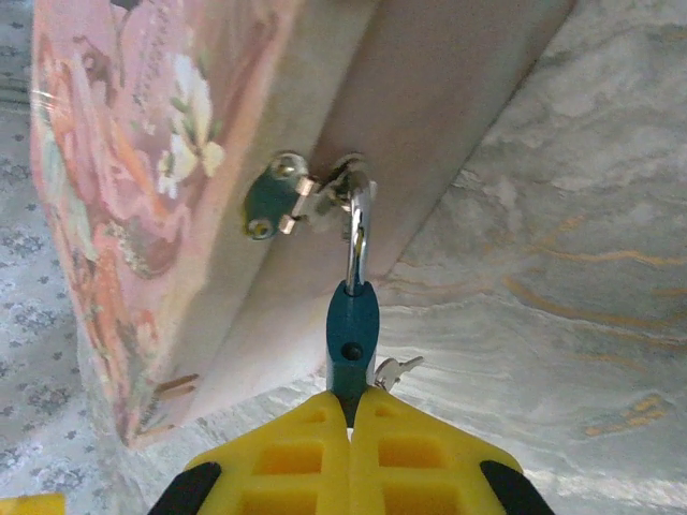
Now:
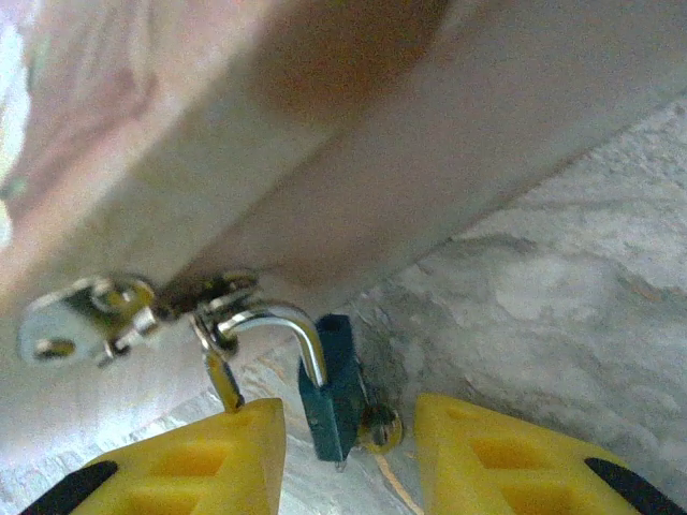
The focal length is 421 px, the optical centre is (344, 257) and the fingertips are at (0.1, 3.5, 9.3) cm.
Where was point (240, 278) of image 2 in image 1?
[353, 159]
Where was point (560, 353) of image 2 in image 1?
[624, 123]
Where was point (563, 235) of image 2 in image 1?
[590, 30]
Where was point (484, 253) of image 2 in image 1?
[529, 82]
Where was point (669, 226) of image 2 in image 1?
out of view
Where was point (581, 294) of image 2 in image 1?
[623, 67]
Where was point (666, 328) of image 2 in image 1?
out of view
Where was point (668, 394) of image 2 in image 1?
out of view
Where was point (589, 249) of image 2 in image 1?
[617, 28]
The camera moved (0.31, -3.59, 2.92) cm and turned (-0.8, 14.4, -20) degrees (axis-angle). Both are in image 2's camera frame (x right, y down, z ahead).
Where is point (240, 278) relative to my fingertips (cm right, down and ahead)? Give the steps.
Same point in image 1: (353, 159)
Lens distortion: small
Without the rotation = (353, 159) rotated by (0.8, -14.4, 20) degrees = (283, 142)
Disparity in y = 142 - 278 = -136 px
Pixels from centre = 142 - 257 = -115 px
Depth = (focal length * move down - pixels from centre * move ahead) / disparity = (421 * (-3.59) - (-115) * 2.92) / (-136) = (-1511.39 - (-335.8)) / (-136) = -1175.59 / (-136) = 8.6 cm
Right of the camera = (x - centre x) * depth / focal length = (240 - 344) * 8.6 / 421 = -2.1 cm
Down from the camera = (y - centre y) * depth / focal length = (278 - 257) * 8.6 / 421 = 0.4 cm
From the fingertips = (right, down, depth) - fingertips = (-2.1, 0.4, 8.6) - (0.1, 3.5, 9.3) = (-2.2, -3.1, -0.7) cm
Between the fingers? no
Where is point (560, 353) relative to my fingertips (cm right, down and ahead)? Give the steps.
Same point in image 1: (624, 123)
Lens distortion: small
Without the rotation = (624, 123) rotated by (0.8, -14.4, 20) degrees = (518, 208)
Disparity in y = 208 - 353 = -145 px
Pixels from centre = 208 - 257 = -49 px
Depth = (focal length * move down - pixels from centre * move ahead) / disparity = (421 * (-3.59) - (-49) * 2.92) / (-145) = (-1511.39 - (-143.08)) / (-145) = -1368.31 / (-145) = 9.4 cm
Right of the camera = (x - centre x) * depth / focal length = (560 - 344) * 9.4 / 421 = 4.8 cm
Down from the camera = (y - centre y) * depth / focal length = (353 - 257) * 9.4 / 421 = 2.1 cm
From the fingertips = (right, down, depth) - fingertips = (4.8, 2.1, 9.4) - (0.1, 3.5, 9.3) = (4.7, -1.4, 0.1) cm
Between the fingers? maybe
